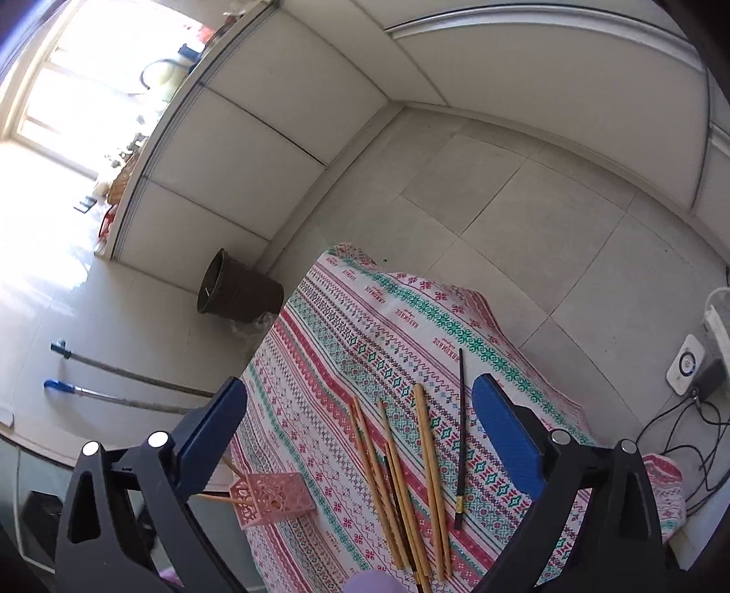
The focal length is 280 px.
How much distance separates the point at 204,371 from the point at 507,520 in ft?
3.319

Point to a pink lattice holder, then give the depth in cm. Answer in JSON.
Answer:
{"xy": [274, 497], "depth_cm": 30.9}

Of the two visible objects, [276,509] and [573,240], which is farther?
[573,240]

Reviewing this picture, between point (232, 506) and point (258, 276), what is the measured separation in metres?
0.823

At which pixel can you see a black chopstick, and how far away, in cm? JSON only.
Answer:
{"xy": [462, 434], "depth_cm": 24.8}

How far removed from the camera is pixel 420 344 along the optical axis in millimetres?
327

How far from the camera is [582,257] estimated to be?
16.69 inches

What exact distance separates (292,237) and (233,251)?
275mm

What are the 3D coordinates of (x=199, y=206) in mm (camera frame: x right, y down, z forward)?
(-639, -377, 939)

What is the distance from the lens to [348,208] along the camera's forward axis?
102.9 cm

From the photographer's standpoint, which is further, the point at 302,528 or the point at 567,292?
the point at 567,292

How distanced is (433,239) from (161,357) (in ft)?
3.148

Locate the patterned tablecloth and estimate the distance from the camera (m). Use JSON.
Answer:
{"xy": [347, 347], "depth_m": 0.390}

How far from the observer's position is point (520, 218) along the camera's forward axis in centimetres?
54.6

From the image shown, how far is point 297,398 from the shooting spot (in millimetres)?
433

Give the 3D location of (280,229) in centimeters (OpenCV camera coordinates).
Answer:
(-34.9, -31.6, 116.9)

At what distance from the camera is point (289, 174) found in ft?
3.361

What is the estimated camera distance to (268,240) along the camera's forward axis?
1174 millimetres

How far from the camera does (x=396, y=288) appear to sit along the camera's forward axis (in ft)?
1.302

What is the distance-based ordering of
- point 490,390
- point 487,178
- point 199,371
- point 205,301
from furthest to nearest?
point 205,301
point 199,371
point 487,178
point 490,390
